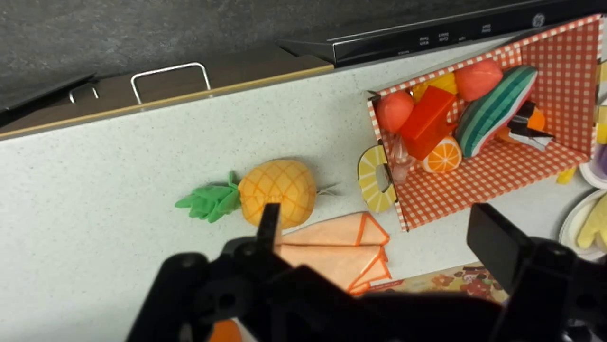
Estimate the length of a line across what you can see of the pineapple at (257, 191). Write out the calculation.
Physical size ~ 14.1 cm
Endpoints: (202, 186), (315, 197)
Size in the image = sqrt((315 - 202)**2 + (197 - 186)**2) = 114 px
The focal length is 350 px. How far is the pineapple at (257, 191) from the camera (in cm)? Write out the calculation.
Distance = focal length * physical size / size in the image = 350 * 14.1 / 114 = 43.3 cm
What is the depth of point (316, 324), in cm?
8.1
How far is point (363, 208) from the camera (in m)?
0.52
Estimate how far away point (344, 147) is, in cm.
47.4
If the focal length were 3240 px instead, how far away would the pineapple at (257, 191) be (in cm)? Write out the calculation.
Distance = focal length * physical size / size in the image = 3240 * 14.1 / 114 = 400.7 cm
